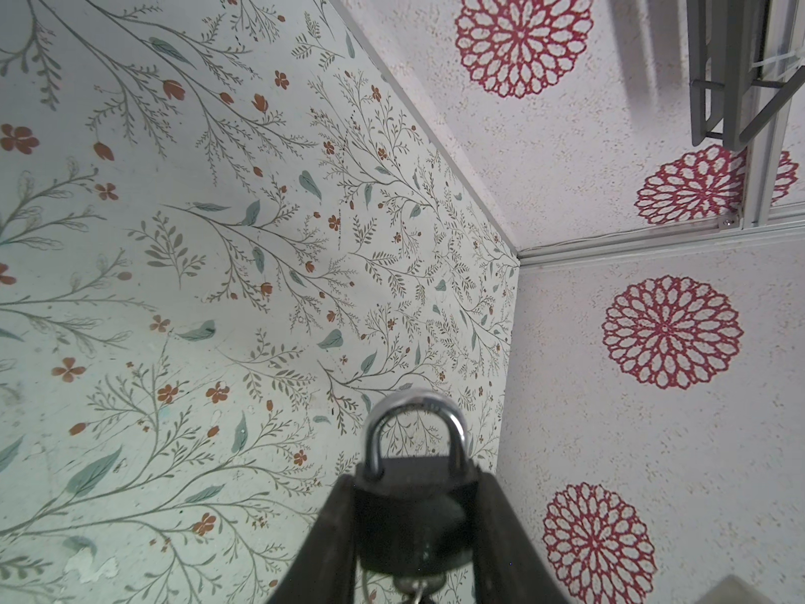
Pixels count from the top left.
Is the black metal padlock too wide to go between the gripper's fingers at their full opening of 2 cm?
yes
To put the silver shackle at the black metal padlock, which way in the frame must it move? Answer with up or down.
down
